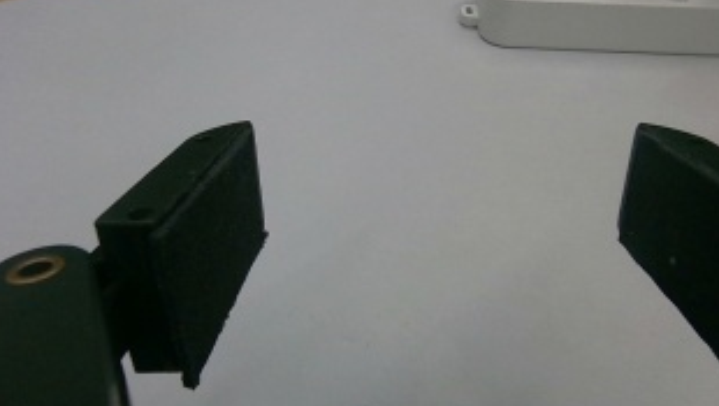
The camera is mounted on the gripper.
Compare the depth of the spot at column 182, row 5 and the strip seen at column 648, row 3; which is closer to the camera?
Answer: the strip seen at column 648, row 3
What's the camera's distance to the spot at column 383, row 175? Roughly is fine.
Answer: 231 mm
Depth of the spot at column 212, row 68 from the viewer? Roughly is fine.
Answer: 309 mm
